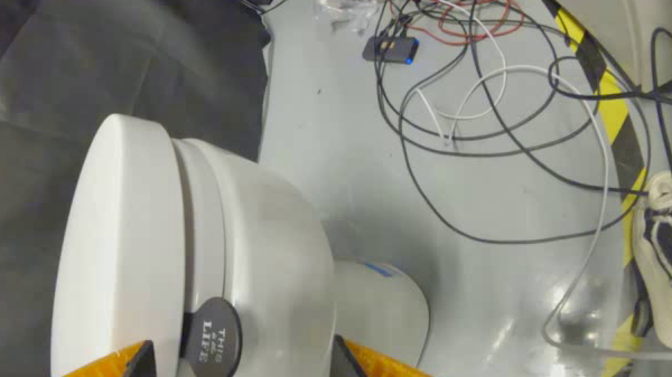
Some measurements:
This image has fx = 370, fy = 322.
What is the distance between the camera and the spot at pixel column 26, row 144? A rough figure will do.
around 500 millimeters

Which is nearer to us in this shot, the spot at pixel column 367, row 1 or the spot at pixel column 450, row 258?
the spot at pixel column 450, row 258

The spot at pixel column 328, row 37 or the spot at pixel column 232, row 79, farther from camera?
the spot at pixel column 232, row 79

